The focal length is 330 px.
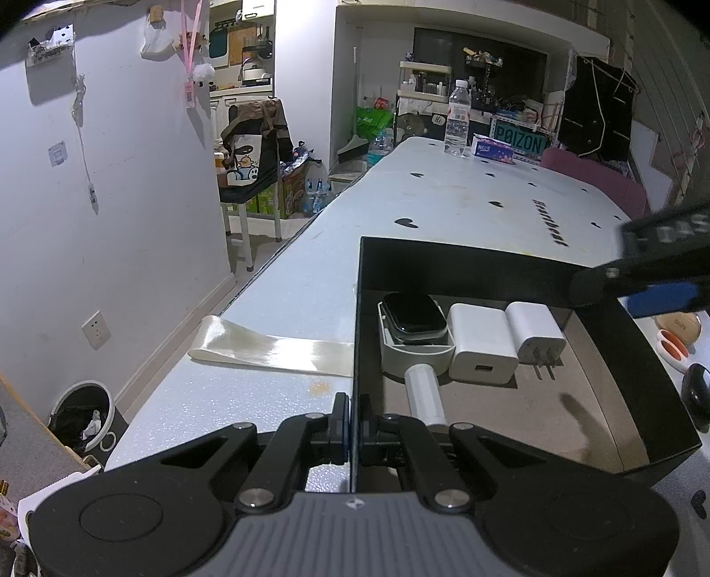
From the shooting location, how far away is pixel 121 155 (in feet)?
2.25

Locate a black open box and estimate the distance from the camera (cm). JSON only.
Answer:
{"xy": [488, 262], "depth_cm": 22.4}

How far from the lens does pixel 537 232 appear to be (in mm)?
437

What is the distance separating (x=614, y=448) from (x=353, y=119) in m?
2.42

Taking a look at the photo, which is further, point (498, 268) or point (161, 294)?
point (161, 294)

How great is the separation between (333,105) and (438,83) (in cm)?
66.9

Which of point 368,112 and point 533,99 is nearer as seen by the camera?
point 533,99

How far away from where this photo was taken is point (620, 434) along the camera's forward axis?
0.547 feet

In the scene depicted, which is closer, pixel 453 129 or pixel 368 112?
pixel 453 129

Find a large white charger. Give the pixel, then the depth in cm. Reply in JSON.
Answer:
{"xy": [481, 343], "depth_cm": 20.2}

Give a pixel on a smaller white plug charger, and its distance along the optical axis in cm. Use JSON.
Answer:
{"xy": [535, 331], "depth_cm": 21.6}

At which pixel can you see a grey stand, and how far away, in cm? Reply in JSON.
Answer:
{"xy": [418, 360], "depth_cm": 19.5}

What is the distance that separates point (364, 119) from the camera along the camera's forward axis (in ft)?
6.50

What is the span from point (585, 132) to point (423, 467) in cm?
205.8

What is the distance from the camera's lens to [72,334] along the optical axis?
685mm

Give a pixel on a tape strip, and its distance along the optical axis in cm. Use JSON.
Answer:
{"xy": [270, 351], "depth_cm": 22.2}

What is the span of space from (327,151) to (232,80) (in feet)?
3.99

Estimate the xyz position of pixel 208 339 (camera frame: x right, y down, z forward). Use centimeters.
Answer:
(-10.1, 1.0, 21.5)

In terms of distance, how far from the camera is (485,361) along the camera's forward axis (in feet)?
0.65

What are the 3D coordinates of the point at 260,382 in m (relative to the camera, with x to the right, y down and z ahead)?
(-0.060, 0.036, 0.204)

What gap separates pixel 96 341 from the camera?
2.569 ft

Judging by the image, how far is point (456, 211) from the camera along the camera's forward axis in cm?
45.5
